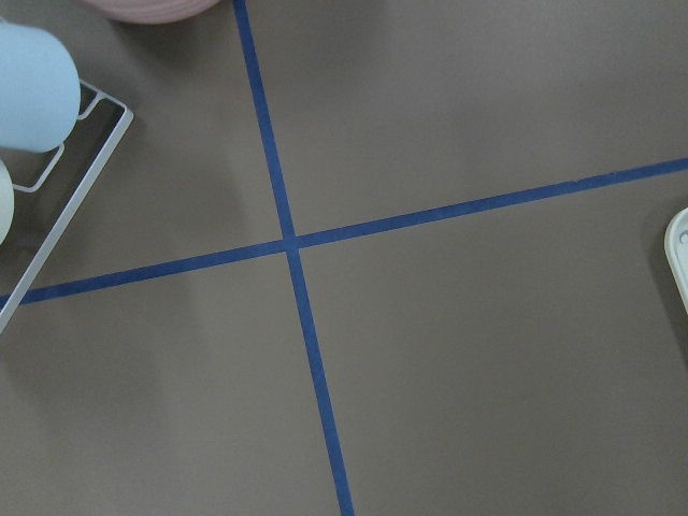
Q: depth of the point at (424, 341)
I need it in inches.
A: 15.2 inches
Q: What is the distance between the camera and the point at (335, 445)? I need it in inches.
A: 14.9 inches
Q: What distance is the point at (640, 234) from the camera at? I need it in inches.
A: 15.7 inches
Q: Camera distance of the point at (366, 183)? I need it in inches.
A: 15.5 inches
